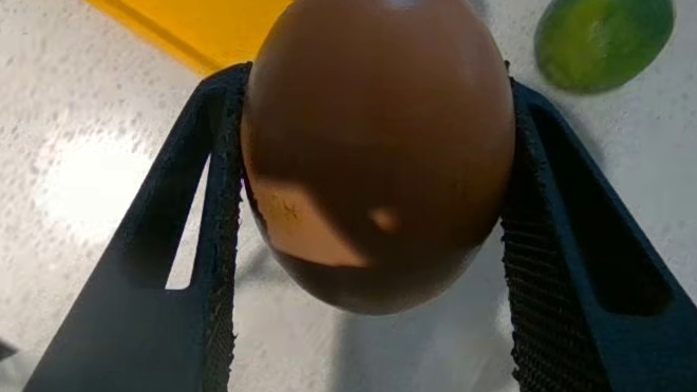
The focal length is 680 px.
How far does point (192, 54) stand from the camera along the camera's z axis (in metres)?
0.384

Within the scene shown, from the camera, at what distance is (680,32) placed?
440 mm

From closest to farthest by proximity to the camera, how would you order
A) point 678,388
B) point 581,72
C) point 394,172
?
point 678,388
point 394,172
point 581,72

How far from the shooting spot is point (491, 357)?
428mm

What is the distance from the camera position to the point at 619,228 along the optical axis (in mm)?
93

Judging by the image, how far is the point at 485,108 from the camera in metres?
0.098

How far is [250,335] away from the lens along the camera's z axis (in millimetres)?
414

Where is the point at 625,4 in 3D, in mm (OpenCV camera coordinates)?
(150, -105, 372)

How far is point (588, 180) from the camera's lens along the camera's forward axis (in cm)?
10.0

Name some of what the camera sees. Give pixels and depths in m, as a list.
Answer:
- egg (378, 133): 0.093 m

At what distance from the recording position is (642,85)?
44.0 cm

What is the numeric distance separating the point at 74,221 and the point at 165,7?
0.444ft

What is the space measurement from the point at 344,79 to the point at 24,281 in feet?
1.174

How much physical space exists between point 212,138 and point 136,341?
0.129 ft

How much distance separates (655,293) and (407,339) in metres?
0.345

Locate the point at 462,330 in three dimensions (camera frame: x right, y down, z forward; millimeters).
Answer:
(67, 80, 426)

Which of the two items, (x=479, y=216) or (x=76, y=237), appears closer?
(x=479, y=216)
